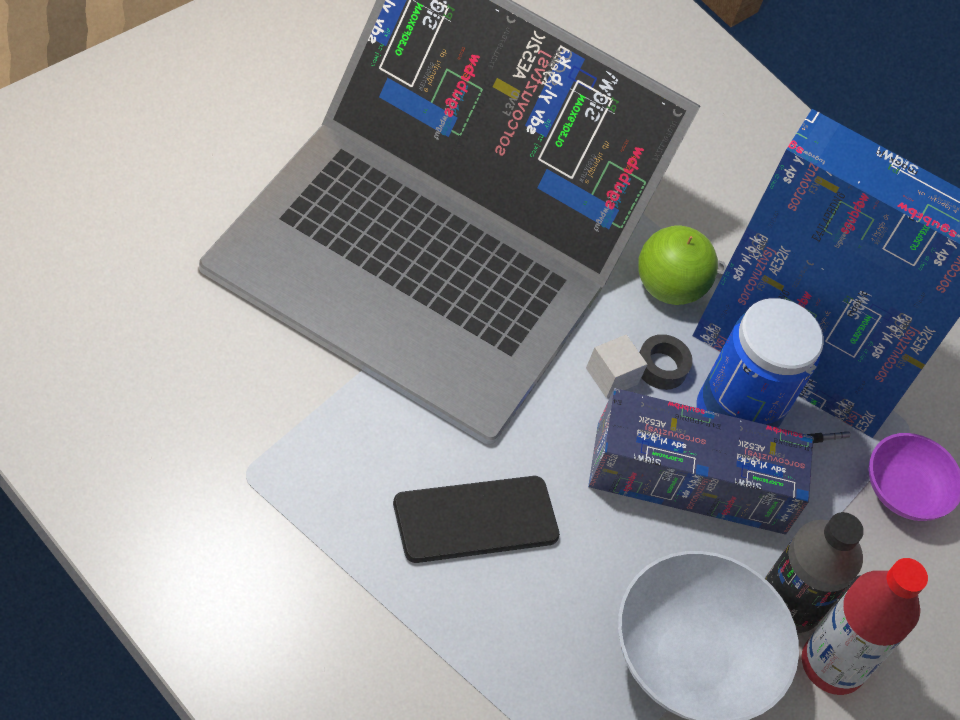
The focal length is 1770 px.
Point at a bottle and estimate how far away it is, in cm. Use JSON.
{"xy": [818, 567], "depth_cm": 149.4}
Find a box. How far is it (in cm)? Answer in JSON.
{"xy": [850, 266], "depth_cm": 156.2}
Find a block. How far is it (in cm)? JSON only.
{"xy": [616, 365], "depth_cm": 165.8}
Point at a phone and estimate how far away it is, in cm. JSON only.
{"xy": [475, 519], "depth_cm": 157.5}
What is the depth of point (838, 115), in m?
3.019
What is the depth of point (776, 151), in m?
1.896
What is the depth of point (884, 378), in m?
1.643
